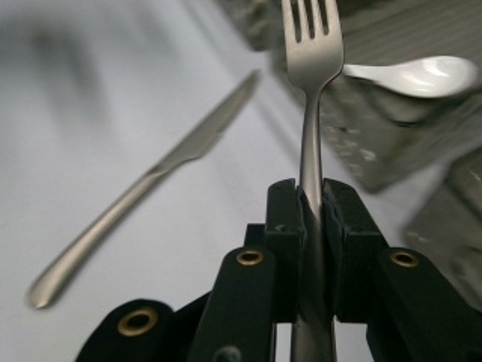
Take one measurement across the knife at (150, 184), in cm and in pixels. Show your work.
Physical size: about 22.3 cm
Endpoints: (30, 303), (256, 82)
Apparent size = sqrt((256 - 30)^2 + (303 - 82)^2) = 316 px
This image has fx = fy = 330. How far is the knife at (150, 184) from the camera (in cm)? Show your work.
Depth = focal length * physical size / apparent size = 330 * 22.3 / 316 = 23.3 cm
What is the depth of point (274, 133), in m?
0.253
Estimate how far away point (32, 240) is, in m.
0.220
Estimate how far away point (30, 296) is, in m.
0.202
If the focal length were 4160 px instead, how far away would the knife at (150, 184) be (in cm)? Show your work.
Depth = focal length * physical size / apparent size = 4160 * 22.3 / 316 = 293.6 cm
